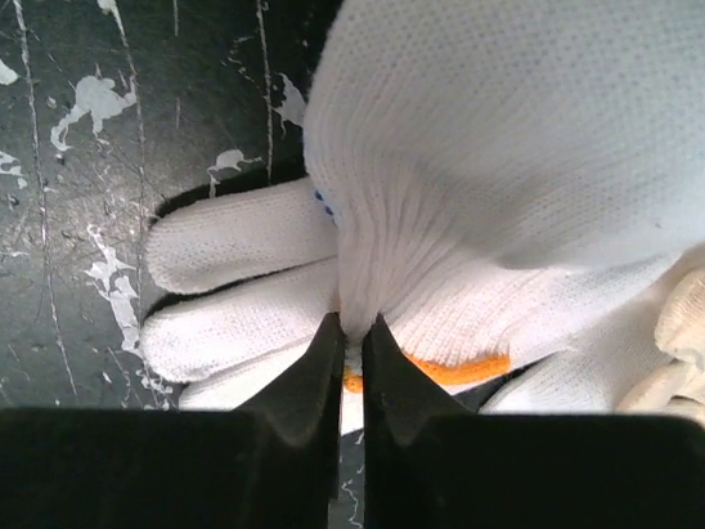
i need the depth for point (209, 287)
a. 13.7 centimetres
b. 26.6 centimetres
c. 3.6 centimetres
d. 7.0 centimetres
=> a. 13.7 centimetres
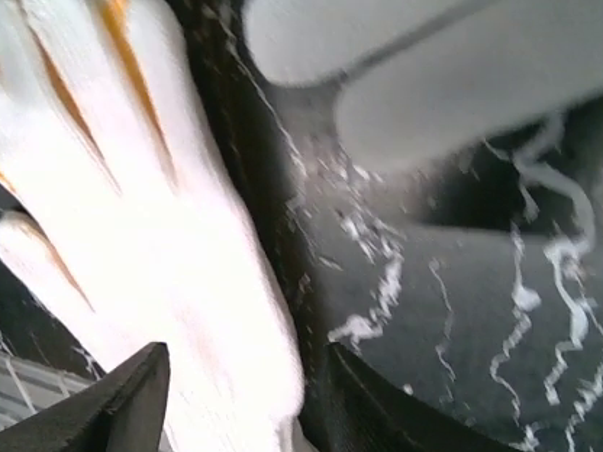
i need the depth for point (86, 367)
a. 189.9 centimetres
b. 30.3 centimetres
c. 103.0 centimetres
d. 55.8 centimetres
=> b. 30.3 centimetres
